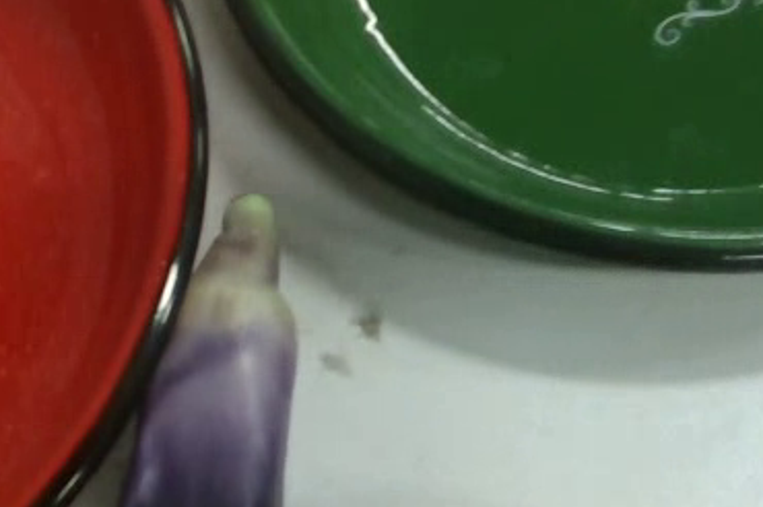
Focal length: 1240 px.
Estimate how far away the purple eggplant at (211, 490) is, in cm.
22.5
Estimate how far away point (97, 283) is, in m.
0.270
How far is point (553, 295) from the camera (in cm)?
26.4
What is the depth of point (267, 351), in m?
0.235
